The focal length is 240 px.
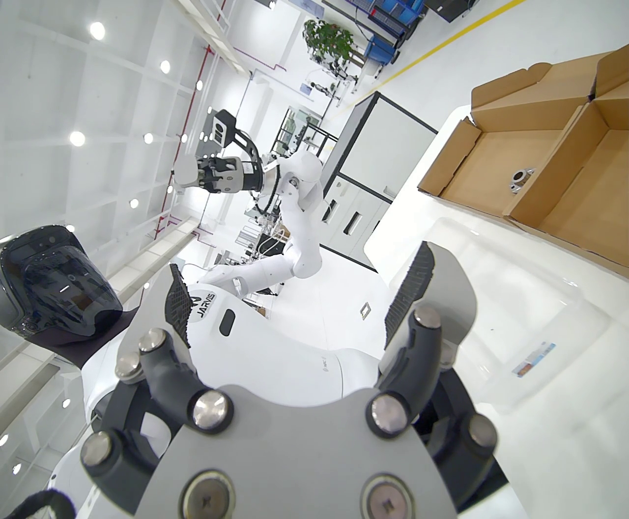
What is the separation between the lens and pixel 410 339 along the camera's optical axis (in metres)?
0.07

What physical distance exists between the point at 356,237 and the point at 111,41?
13.934 ft

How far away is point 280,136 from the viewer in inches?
213.01

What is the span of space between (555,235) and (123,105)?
5059mm

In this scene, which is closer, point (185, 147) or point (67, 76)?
point (67, 76)

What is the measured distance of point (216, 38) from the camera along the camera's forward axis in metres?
4.20

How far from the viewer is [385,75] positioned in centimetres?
443.2

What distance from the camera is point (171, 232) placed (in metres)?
6.00

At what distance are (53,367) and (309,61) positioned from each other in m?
7.36

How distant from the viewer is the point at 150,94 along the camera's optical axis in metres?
3.91

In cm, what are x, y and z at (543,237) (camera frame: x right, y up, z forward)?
(38.1, 2.4, 34.1)

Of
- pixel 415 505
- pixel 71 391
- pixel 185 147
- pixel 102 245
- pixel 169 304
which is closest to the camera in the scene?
pixel 415 505

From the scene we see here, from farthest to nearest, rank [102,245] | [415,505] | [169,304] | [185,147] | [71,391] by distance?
[185,147]
[102,245]
[71,391]
[169,304]
[415,505]

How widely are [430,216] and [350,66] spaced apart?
5.45 metres

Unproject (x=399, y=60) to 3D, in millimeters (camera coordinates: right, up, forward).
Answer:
(1744, 3428, 3976)

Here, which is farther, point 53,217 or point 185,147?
point 185,147

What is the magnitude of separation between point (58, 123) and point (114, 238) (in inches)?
94.10

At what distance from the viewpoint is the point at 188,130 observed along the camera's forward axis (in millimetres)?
5291

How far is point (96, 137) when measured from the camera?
334.8cm

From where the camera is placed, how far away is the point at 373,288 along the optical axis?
2.33 meters

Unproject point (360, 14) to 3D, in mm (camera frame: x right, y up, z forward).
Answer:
(1109, 4450, 4087)

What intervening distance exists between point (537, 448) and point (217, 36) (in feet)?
19.63

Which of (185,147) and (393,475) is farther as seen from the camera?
(185,147)
